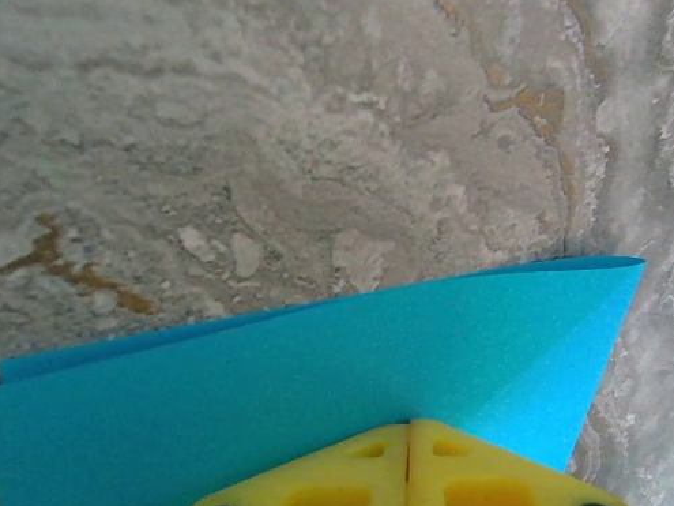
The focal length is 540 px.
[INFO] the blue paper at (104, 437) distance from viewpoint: 2.4 inches
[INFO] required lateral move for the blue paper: Left
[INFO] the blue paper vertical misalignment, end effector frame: Up 1.0 inches
